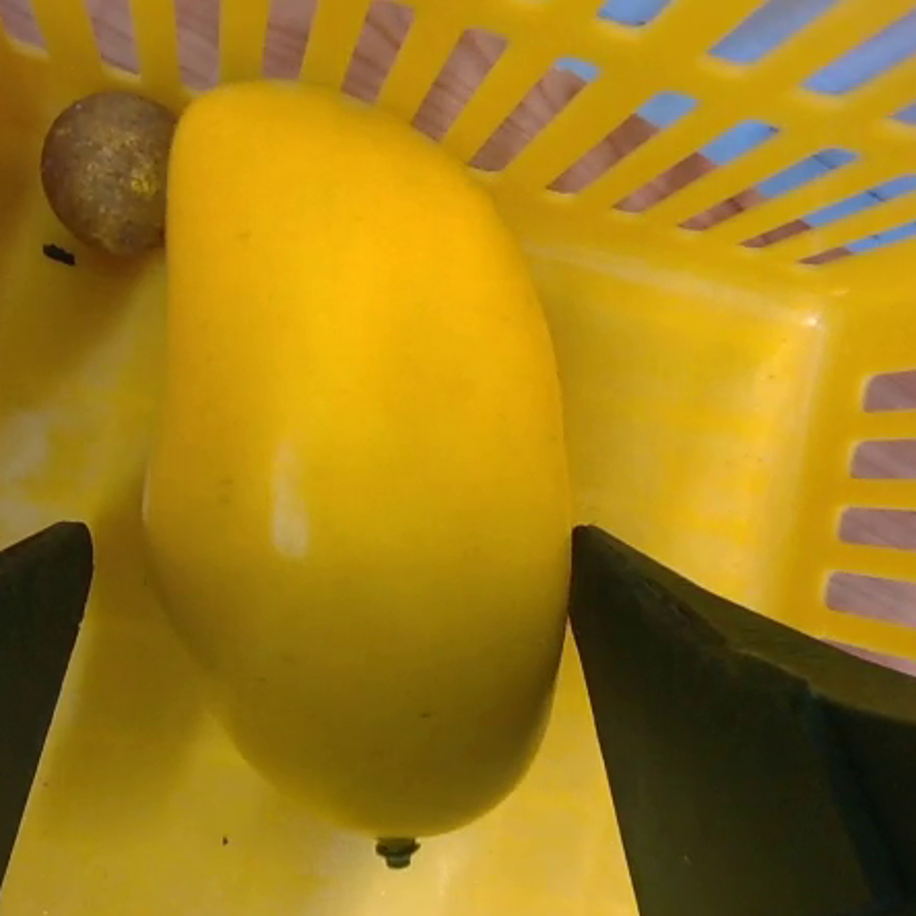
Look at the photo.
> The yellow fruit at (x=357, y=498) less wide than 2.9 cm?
No
